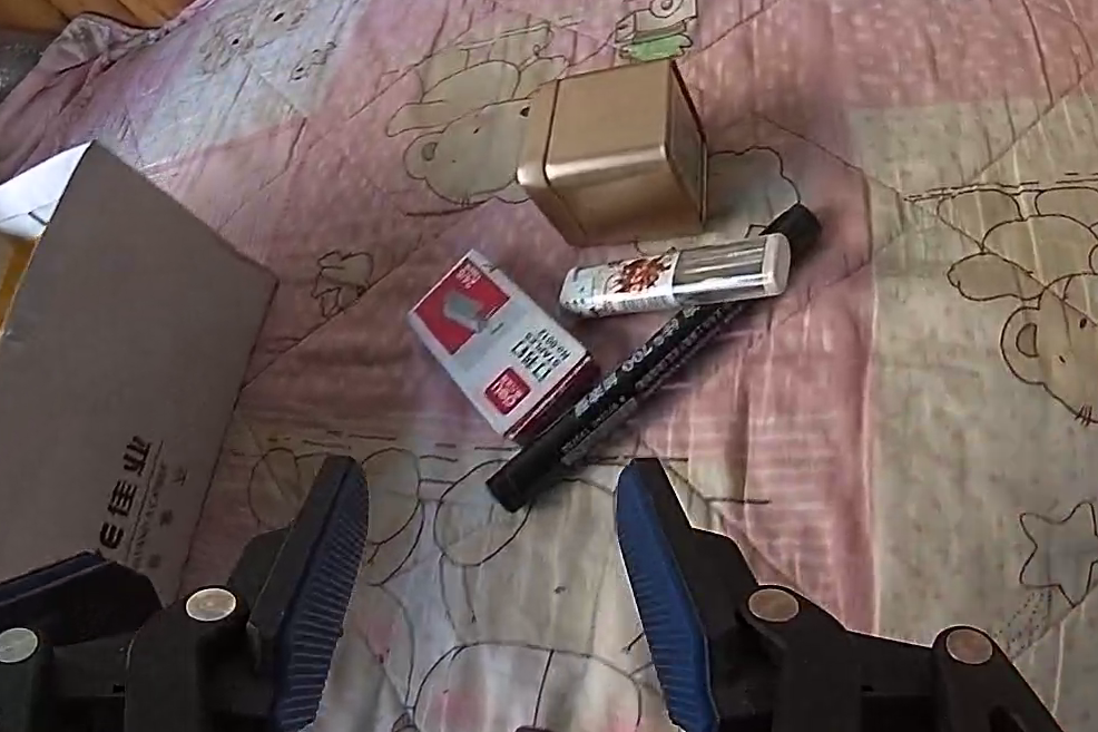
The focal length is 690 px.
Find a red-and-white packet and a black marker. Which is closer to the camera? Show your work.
Red-and-white packet: pixel (506, 352), depth ≈ 22.7 cm
Black marker: pixel (692, 328), depth ≈ 20.2 cm
Depths: 20.2 < 22.7
Answer: black marker
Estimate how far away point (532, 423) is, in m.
0.213
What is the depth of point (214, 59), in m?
0.543
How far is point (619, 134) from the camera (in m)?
0.209
